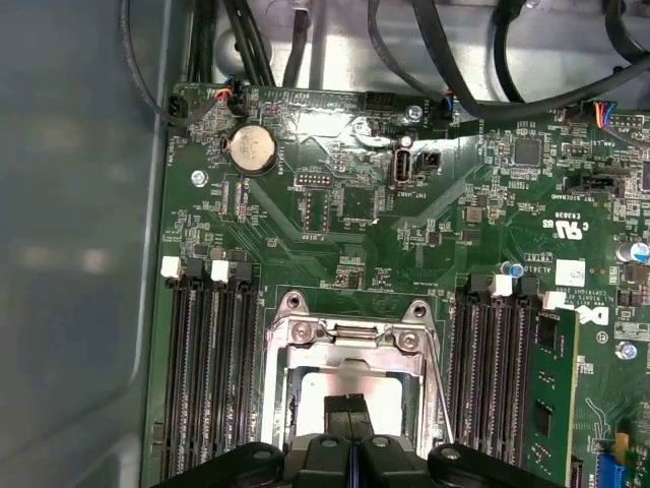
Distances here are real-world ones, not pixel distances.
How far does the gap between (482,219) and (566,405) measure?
8.0 centimetres

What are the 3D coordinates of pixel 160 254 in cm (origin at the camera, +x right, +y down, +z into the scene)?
(-7.3, 0.3, 18.1)

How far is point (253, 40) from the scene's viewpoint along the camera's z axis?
0.192 metres

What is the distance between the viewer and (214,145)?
0.599 feet

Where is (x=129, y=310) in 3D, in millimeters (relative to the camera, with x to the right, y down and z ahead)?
(-79, 26, 165)

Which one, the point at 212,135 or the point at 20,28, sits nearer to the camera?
the point at 20,28

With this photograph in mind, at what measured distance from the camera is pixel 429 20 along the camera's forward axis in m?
0.124

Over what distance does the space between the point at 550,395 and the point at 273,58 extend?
19.5 centimetres

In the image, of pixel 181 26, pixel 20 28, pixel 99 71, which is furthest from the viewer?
pixel 181 26

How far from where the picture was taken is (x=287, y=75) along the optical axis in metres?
0.196

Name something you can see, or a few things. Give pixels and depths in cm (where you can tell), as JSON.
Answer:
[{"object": "green memory module", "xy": [547, 398], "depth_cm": 15.8}, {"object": "thin wire locking lever", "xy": [440, 391]}, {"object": "cpu cover", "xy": [346, 350], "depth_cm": 17.2}]

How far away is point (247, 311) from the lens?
178mm

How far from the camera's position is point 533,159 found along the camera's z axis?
18.0 cm

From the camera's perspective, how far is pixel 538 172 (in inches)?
7.08

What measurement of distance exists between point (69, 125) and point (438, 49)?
0.389ft

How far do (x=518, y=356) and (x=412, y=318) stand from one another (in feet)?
0.157

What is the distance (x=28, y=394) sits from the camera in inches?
4.35
